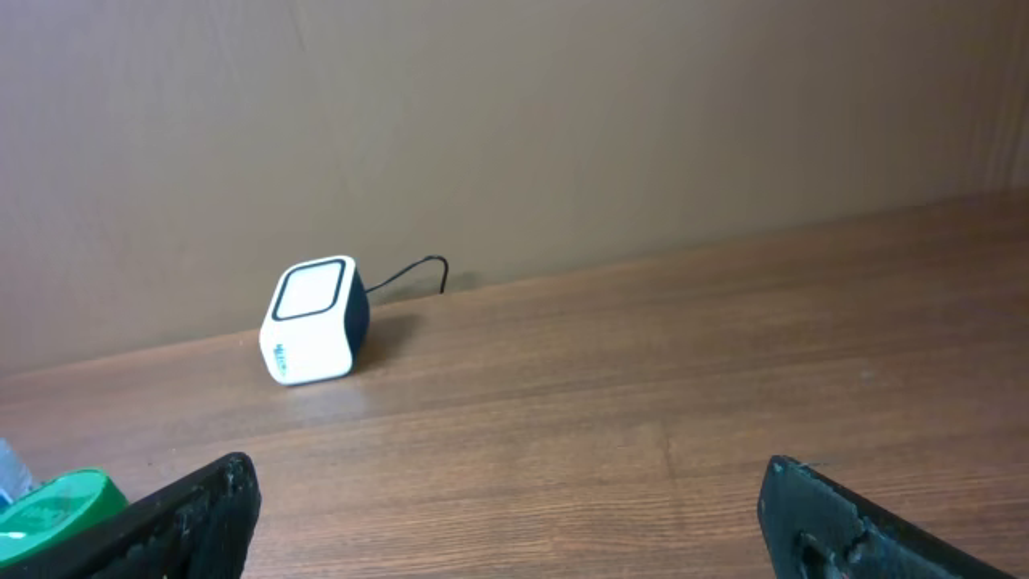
Q1. Does the white barcode scanner seen at (319, 311) measure less than 18 centimetres from side to side?
A1. yep

Q2. The white barcode scanner seen at (319, 311) vs the green-lidded jar seen at (81, 499), which is nearer the lens? Answer in a sentence.
A2. That would be the green-lidded jar.

Q3. Roughly how far is the green-lidded jar seen at (81, 499) from the white barcode scanner seen at (319, 311) in the actual scene in centimetres? Roughly is fine. Tell me briefly.
A3. About 25 centimetres apart.

